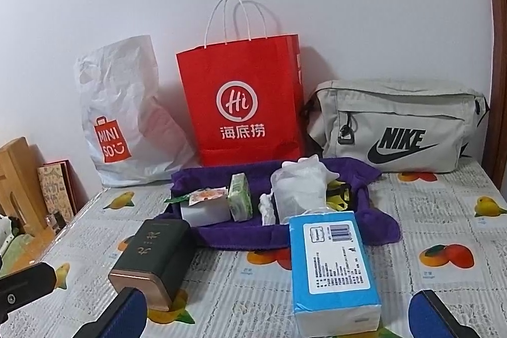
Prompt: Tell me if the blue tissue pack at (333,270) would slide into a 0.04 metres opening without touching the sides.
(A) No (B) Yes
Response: (A)

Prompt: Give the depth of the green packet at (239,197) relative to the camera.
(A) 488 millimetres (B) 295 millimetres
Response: (A)

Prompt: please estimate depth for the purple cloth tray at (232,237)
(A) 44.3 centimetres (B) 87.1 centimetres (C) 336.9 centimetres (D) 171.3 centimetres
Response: (A)

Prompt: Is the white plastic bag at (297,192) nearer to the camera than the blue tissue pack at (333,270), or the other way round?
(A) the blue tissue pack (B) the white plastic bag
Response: (A)

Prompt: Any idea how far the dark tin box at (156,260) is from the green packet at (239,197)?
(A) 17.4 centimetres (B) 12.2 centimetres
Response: (A)

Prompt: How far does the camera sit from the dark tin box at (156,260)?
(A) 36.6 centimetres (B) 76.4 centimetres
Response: (A)

